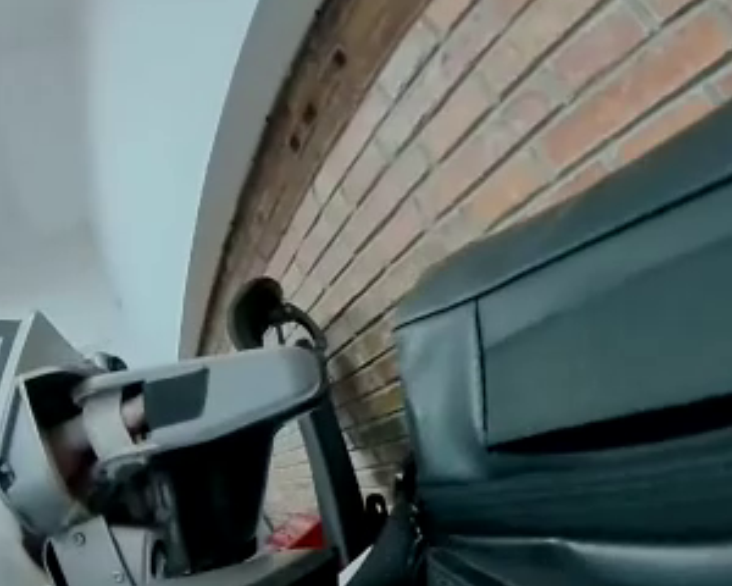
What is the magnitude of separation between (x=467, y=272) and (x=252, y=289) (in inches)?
20.68

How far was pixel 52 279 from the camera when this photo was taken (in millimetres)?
2418

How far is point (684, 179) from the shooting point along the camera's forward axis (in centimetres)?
7.5

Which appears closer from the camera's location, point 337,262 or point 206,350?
point 337,262

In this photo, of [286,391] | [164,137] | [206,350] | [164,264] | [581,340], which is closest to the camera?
[581,340]

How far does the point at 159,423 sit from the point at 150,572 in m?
0.065

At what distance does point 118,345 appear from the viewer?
2422mm

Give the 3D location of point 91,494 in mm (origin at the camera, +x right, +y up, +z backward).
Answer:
(-120, -79, -123)

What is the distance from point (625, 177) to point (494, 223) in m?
0.376

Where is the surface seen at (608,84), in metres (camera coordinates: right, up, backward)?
(0.235, 0.221, -0.317)

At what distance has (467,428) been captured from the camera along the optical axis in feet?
0.369

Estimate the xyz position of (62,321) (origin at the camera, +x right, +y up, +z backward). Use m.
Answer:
(-2.219, -0.108, -2.317)

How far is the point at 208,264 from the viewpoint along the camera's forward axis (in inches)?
41.24

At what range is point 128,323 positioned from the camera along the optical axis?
2.524 meters

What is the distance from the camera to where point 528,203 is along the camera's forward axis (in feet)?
1.374

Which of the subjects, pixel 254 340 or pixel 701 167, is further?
pixel 254 340

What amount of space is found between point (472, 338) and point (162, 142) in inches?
38.73

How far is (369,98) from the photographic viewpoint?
1.821 feet

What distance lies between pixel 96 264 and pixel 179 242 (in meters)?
2.298

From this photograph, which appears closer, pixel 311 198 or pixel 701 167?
pixel 701 167

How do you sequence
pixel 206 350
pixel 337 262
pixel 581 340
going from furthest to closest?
1. pixel 206 350
2. pixel 337 262
3. pixel 581 340

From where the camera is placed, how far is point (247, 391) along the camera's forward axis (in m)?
0.140

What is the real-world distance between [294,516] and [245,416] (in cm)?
161.7
